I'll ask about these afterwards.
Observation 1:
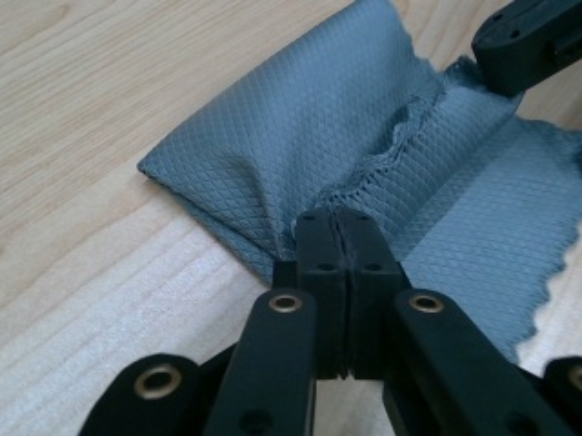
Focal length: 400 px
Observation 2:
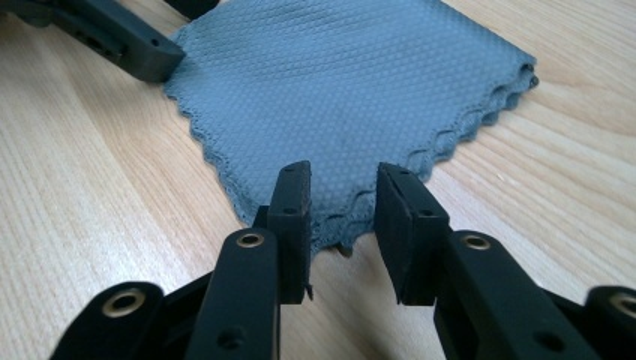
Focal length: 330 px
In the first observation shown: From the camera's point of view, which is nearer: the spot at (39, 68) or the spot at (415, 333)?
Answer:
spot at (415, 333)
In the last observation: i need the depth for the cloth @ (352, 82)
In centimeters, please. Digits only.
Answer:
13.1
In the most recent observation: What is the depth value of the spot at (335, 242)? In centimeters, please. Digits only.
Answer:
9.8
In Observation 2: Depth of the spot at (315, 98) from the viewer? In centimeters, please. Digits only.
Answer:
12.8
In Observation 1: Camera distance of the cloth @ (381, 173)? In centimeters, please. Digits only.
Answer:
11.0
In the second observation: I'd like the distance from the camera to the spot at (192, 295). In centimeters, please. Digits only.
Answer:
6.2
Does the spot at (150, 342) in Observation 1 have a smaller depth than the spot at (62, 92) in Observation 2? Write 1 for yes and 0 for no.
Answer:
1
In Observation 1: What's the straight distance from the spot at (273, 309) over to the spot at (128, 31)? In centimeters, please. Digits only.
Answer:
16.5
